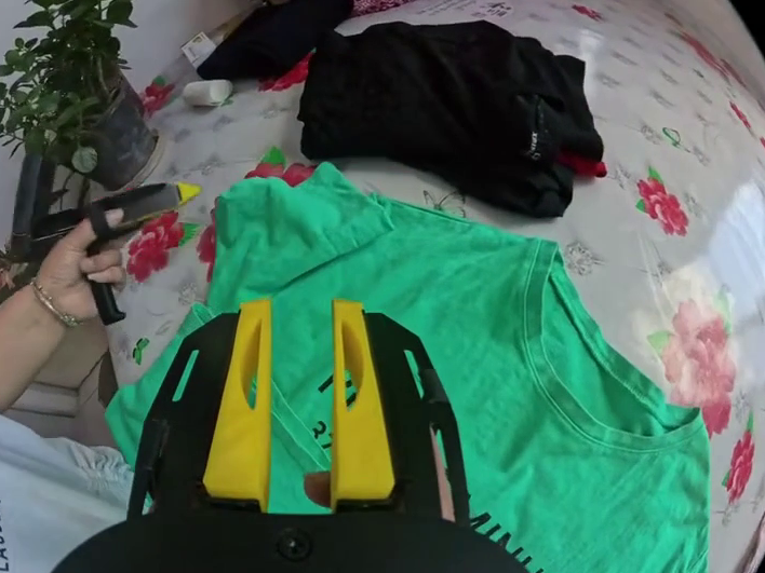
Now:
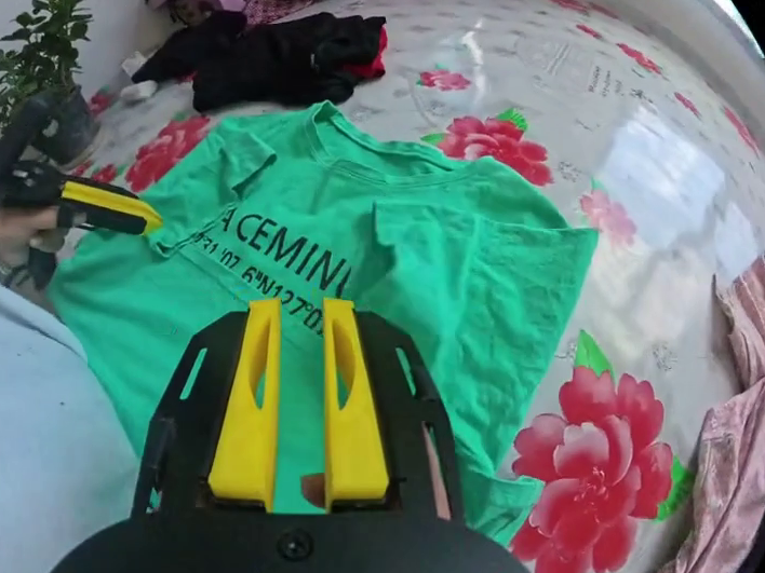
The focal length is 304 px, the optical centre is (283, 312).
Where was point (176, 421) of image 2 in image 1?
on the gripper
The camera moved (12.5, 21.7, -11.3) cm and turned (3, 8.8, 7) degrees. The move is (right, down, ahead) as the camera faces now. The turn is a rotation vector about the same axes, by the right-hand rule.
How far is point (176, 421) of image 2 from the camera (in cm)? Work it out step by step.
Match in image 1: it moves with the camera, so can't triangulate
Depth by eye ≈ 7.4 cm
